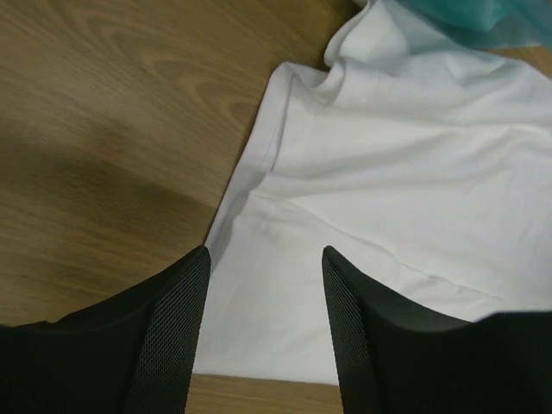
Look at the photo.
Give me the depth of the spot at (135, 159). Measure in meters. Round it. 0.18 m.
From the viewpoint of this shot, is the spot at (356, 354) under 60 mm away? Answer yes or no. no
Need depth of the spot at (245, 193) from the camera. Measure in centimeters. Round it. Looks like 21 cm.
